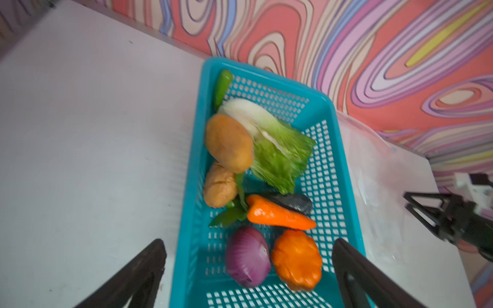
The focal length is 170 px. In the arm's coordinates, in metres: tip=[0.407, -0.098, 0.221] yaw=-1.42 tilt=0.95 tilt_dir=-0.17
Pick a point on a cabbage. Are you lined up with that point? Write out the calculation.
Cabbage: at (273, 131)
Where the gripper would land if lowered vertically: (192, 239)
Gap right in the image ≈ 0.103 m
Gap up in the image ≈ 0.157 m
Image right, in the arm's axes = (cos(yaw), sin(yaw)) = (cos(-1.42), sin(-1.42)) = (0.150, -0.989)
Image up, in the arm's axes = (-sin(yaw), cos(yaw)) = (0.989, 0.150)
Move = gap right · image right + gap up · image up = 0.103 · (0.150, -0.989) + 0.157 · (0.989, 0.150) = (0.171, -0.078) m
Target = tip + move = (0.407, -0.098) + (0.171, -0.078) = (0.578, -0.176) m
Length of the move = √(0.171² + (-0.078)²) = 0.188 m
Lined up (within 0.02 m)? 0.188 ≥ 0.02, so no
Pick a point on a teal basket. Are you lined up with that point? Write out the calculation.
Teal basket: at (204, 287)
Where the gripper would land if lowered vertically: (192, 239)
Gap right in the image ≈ 0.022 m
Gap up in the image ≈ -0.057 m
Image right, in the arm's axes = (cos(yaw), sin(yaw)) = (cos(-1.42), sin(-1.42)) = (0.150, -0.989)
Image up, in the arm's axes = (-sin(yaw), cos(yaw)) = (0.989, 0.150)
Move = gap right · image right + gap up · image up = 0.022 · (0.150, -0.989) + (-0.057) · (0.989, 0.150) = (-0.053, -0.030) m
Target = tip + move = (0.407, -0.098) + (-0.053, -0.030) = (0.354, -0.128) m
Length of the move = √((-0.053)² + (-0.030)²) = 0.061 m
Lined up (within 0.02 m)? 0.061 ≥ 0.02, so no
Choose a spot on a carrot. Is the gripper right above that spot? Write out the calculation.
Carrot: at (266, 213)
Where the gripper would land if lowered vertically: (192, 239)
Gap right in the image ≈ 0.094 m
Gap up in the image ≈ 0.034 m
Image right, in the arm's axes = (cos(yaw), sin(yaw)) = (cos(-1.42), sin(-1.42)) = (0.150, -0.989)
Image up, in the arm's axes = (-sin(yaw), cos(yaw)) = (0.989, 0.150)
Move = gap right · image right + gap up · image up = 0.094 · (0.150, -0.989) + 0.034 · (0.989, 0.150) = (0.048, -0.088) m
Target = tip + move = (0.407, -0.098) + (0.048, -0.088) = (0.455, -0.186) m
Length of the move = √(0.048² + (-0.088)²) = 0.100 m
Lined up (within 0.02 m)? 0.100 ≥ 0.02, so no
